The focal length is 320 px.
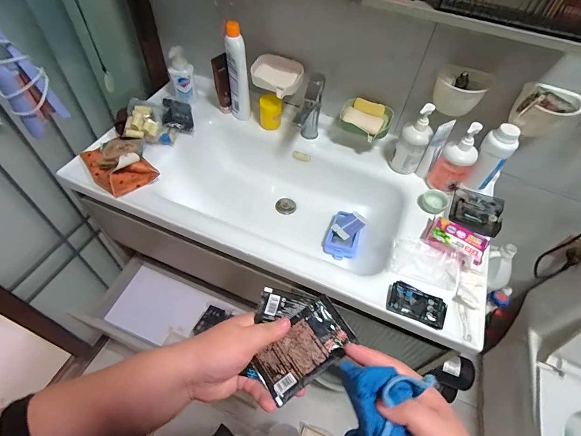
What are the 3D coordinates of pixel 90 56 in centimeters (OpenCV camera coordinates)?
(-51.4, -41.6, 83.2)

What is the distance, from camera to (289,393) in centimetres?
30.7

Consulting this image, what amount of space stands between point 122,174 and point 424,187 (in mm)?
743

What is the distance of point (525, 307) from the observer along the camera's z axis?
1109 mm

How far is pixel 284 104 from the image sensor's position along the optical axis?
0.951 m

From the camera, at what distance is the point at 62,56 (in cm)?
79.8

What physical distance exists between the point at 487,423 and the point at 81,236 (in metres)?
1.530

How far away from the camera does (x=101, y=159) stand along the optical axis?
800 millimetres

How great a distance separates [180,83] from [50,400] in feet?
2.847

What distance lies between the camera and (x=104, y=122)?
3.175ft

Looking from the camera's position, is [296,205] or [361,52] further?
[296,205]

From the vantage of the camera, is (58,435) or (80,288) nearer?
(58,435)

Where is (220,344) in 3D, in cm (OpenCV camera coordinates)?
(-6.4, 11.6, 29.5)

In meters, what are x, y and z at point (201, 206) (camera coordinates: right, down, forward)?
(-0.250, -0.033, 0.907)

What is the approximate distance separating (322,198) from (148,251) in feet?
2.146

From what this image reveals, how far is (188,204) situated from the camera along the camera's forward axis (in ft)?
2.921

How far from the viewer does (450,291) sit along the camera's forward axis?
66.4 cm

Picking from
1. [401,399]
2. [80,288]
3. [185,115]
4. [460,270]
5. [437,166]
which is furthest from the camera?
[80,288]

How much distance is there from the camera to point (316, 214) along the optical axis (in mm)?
974

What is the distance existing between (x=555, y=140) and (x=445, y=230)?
34.2 cm

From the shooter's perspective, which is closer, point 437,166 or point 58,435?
point 58,435

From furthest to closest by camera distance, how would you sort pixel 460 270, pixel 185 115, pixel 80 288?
pixel 80 288 → pixel 185 115 → pixel 460 270

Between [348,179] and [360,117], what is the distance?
0.187m
